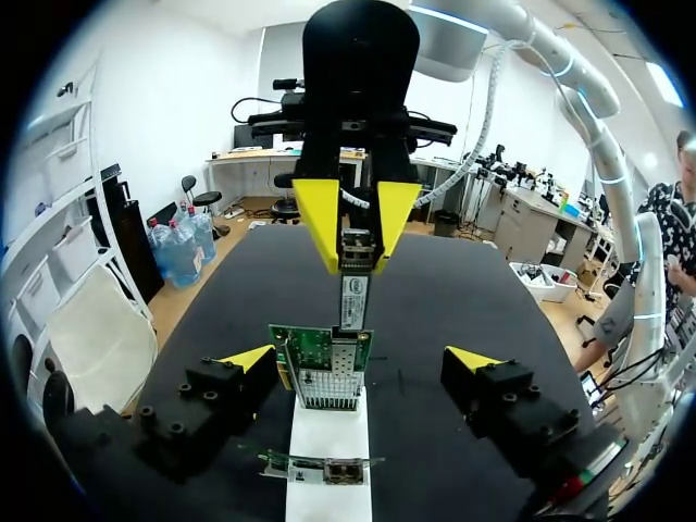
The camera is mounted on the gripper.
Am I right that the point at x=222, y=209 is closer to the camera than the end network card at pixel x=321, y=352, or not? nope
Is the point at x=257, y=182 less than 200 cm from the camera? nope
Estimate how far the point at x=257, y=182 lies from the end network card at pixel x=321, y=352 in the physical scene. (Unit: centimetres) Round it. 327 cm
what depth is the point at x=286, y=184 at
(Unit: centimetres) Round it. 187 cm
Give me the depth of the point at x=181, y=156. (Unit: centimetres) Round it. 159 cm
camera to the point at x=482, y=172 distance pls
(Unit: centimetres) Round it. 194 cm
